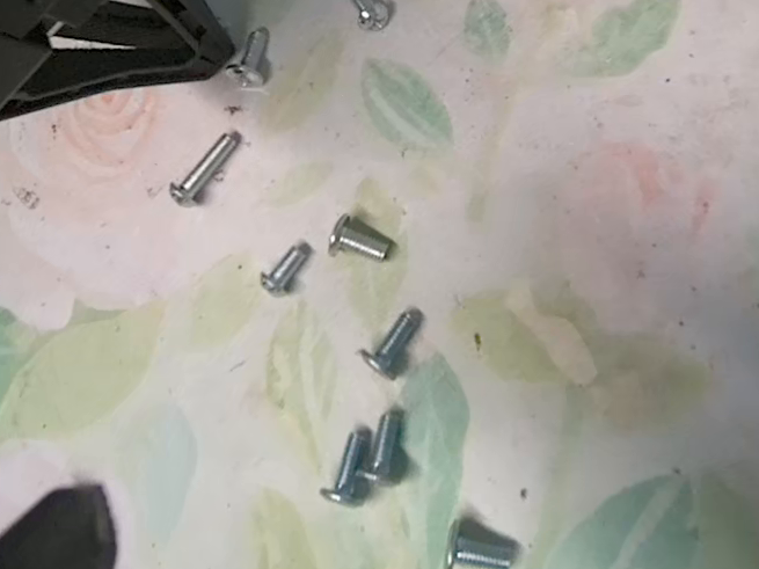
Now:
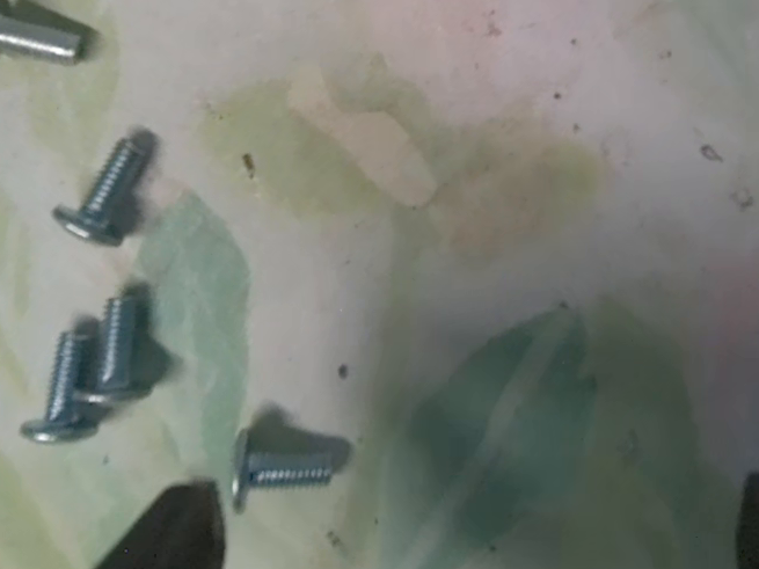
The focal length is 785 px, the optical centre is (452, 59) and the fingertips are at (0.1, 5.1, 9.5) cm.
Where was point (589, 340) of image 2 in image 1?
[694, 500]
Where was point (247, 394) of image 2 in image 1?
[458, 498]
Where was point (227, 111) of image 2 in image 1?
[468, 304]
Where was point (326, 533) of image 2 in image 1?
out of view
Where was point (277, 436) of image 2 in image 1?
[475, 530]
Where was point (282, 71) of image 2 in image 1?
[505, 283]
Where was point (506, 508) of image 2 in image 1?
out of view
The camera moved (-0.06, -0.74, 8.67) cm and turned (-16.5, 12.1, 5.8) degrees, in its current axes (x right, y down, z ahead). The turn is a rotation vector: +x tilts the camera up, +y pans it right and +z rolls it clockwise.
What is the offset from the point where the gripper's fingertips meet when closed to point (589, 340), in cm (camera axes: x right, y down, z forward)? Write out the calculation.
Same point in image 1: (694, 500)
Lens distortion: small, but non-square pixels can throw off triangulation
Depth by eye ≈ 12.9 cm
Right of the camera ≈ 2.2 cm
Down from the camera ≈ 4.3 cm
From the fingertips = (right, down, depth) - fingertips = (2.2, 4.3, 12.9) - (0.1, 5.1, 9.5) = (2.1, -0.8, 3.4) cm
Between the fingers? no
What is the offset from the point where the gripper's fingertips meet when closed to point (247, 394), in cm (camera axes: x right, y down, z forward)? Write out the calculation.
Same point in image 1: (458, 498)
Lens distortion: small, but non-square pixels can throw off triangulation
Depth by eye ≈ 13.3 cm
Right of the camera ≈ -3.5 cm
Down from the camera ≈ 5.3 cm
From the fingertips = (right, down, depth) - fingertips = (-3.5, 5.3, 13.3) - (0.1, 5.1, 9.5) = (-3.6, 0.2, 3.8) cm
Between the fingers? no
